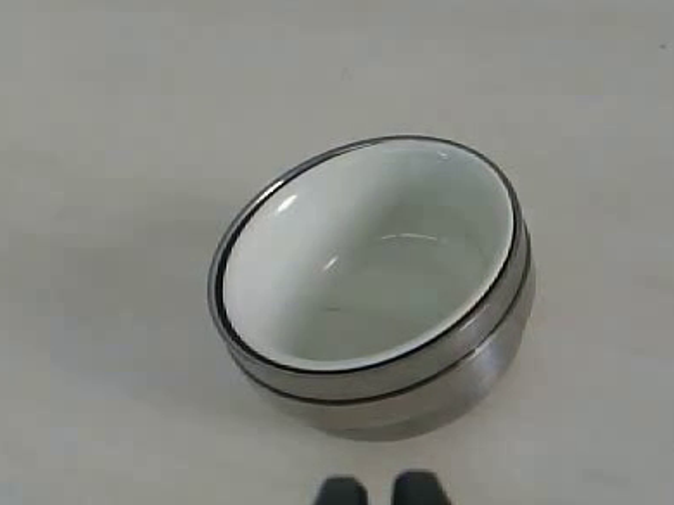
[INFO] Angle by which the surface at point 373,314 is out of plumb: 78 deg
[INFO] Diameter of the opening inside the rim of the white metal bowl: 124 mm
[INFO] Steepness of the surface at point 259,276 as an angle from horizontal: 71 deg
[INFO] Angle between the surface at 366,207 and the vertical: 9 deg
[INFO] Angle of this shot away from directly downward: 49 deg
